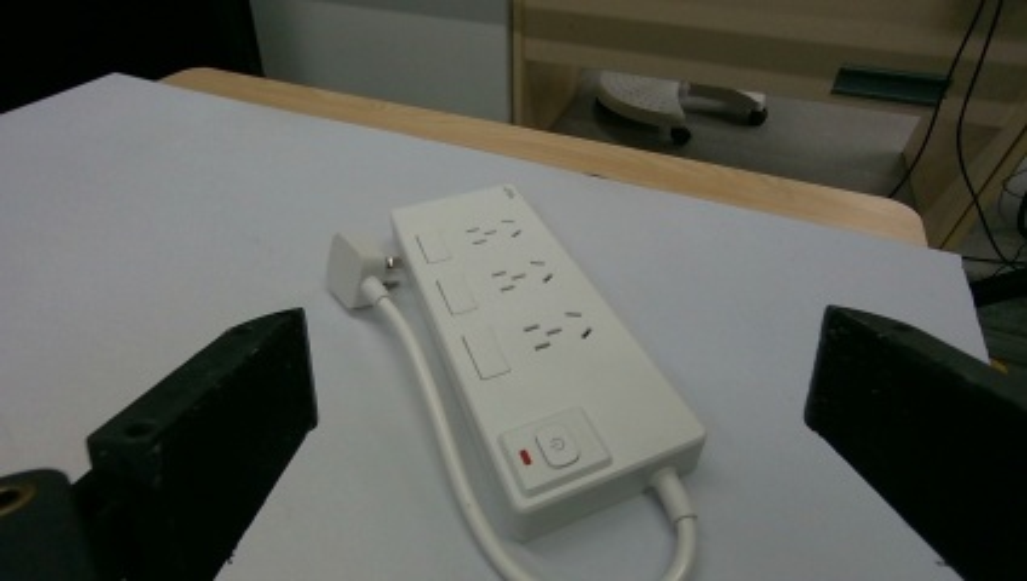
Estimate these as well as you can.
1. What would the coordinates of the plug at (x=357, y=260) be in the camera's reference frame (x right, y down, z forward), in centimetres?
(-8.3, -1.6, 28.3)
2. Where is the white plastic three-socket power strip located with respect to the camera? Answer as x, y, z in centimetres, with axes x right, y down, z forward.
(2.9, 5.3, 21.6)
